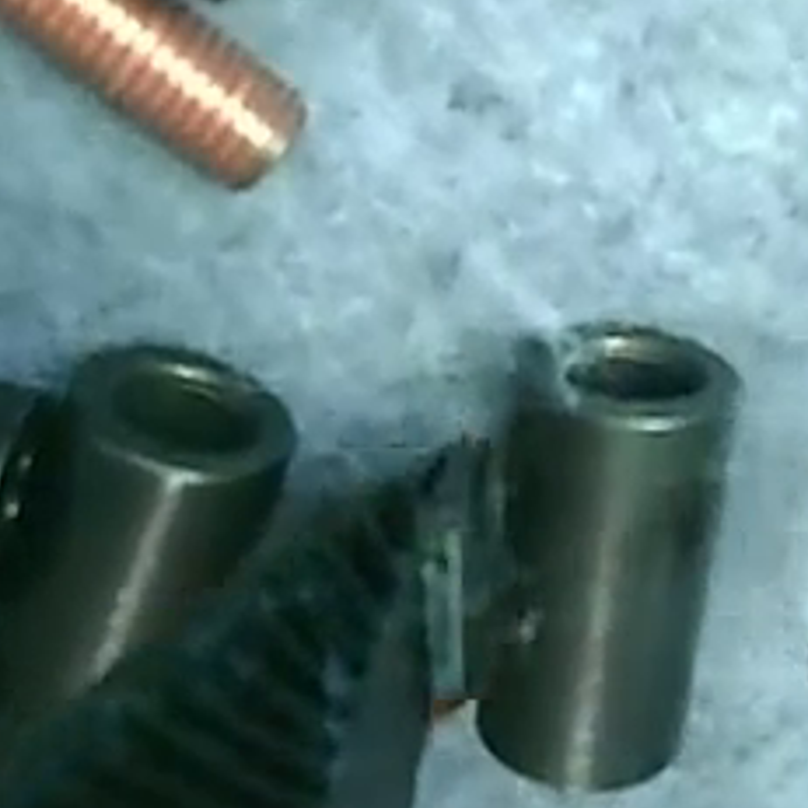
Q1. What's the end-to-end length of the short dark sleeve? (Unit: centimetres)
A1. Probably 4cm.

